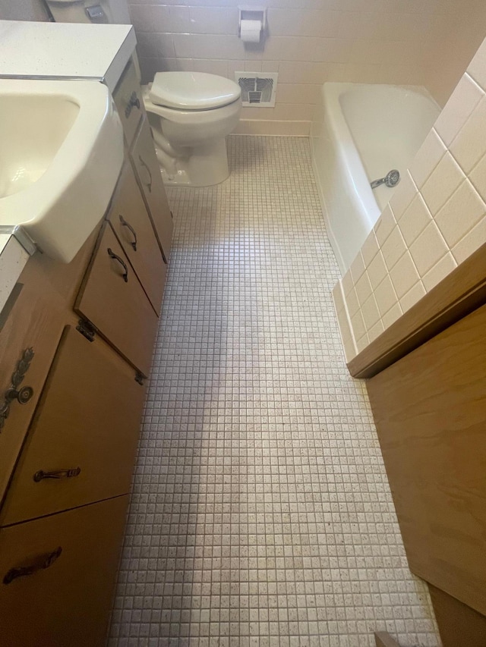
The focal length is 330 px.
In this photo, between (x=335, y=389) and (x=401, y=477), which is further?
(x=335, y=389)

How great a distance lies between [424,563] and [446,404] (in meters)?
0.47

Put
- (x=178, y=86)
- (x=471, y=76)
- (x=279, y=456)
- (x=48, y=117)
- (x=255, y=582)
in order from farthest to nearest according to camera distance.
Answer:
(x=178, y=86), (x=279, y=456), (x=255, y=582), (x=48, y=117), (x=471, y=76)

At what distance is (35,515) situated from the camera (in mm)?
553

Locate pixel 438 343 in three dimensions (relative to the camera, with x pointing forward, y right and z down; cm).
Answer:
(83, 49, 5)

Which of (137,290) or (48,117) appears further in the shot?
(137,290)

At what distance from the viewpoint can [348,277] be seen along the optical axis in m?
1.31

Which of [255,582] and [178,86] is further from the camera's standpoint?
[178,86]

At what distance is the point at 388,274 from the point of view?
3.29ft

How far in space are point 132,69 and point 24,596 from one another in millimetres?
1292

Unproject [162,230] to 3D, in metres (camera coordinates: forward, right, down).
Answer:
(1.38, -0.34, -0.39)

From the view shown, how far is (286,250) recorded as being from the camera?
163 cm

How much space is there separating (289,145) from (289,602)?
224cm

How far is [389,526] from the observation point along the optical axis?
1027mm

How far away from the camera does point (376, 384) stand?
119 cm

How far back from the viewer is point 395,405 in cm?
105

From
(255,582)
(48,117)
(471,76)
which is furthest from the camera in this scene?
(255,582)

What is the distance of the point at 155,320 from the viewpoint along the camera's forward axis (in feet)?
4.22

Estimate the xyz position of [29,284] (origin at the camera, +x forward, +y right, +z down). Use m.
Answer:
(0.54, -0.34, -0.06)

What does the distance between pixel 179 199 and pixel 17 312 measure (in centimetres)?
147

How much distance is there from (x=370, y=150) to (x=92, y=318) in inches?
70.6

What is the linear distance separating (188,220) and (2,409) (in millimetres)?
1418

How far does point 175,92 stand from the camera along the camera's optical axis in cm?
148
